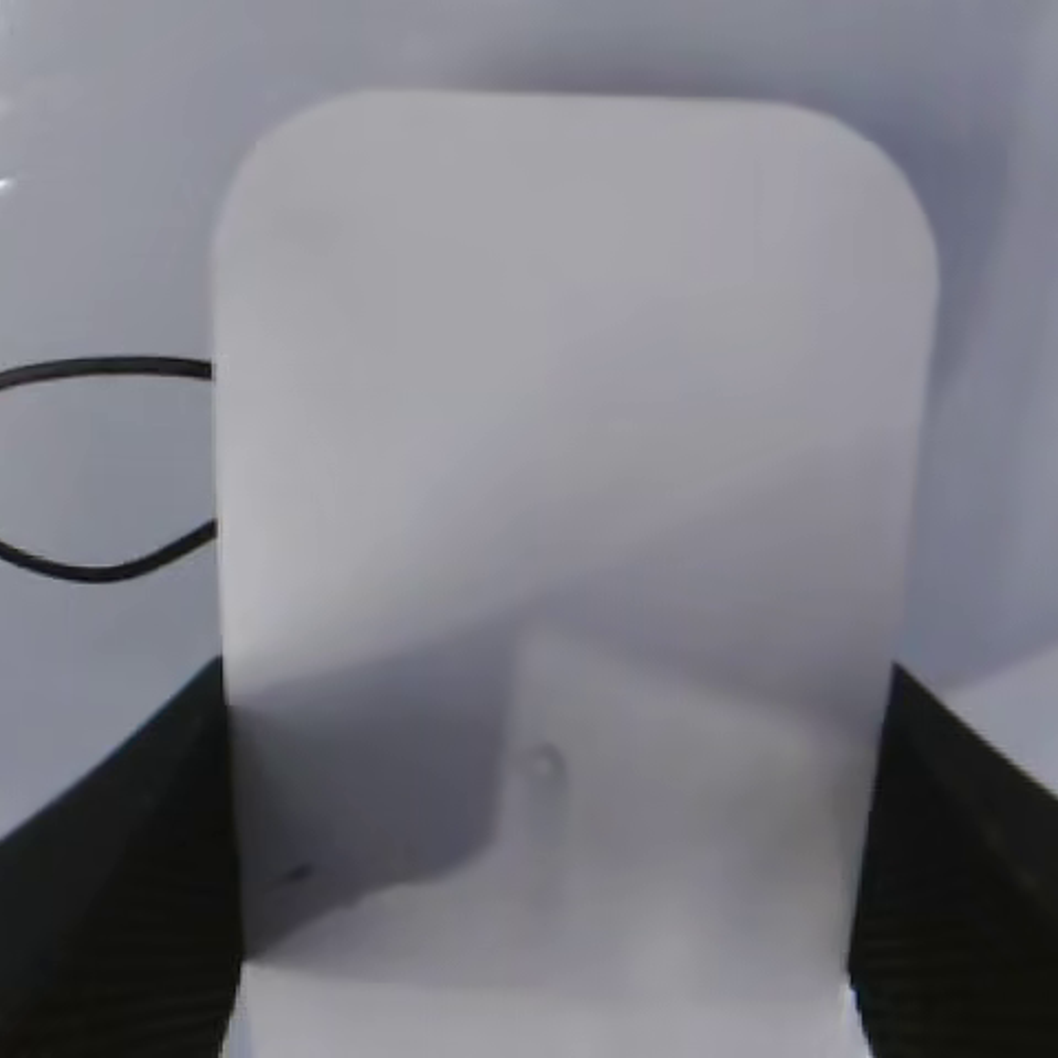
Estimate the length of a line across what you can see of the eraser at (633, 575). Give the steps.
True size ≈ 6.1 cm
Endpoints: (219, 575), (902, 575)
Size in pixels = 902 − 219 = 683 px
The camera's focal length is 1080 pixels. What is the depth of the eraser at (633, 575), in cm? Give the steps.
Depth = focal length × true size ÷ size in pixels = 1080 × 6.1 ÷ 683 = 9.6 cm
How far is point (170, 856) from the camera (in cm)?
8.8
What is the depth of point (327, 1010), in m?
0.108
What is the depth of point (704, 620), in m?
0.097
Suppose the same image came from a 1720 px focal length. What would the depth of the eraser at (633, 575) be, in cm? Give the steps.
Depth = focal length × true size ÷ size in pixels = 1720 × 6.1 ÷ 683 = 15.4 cm
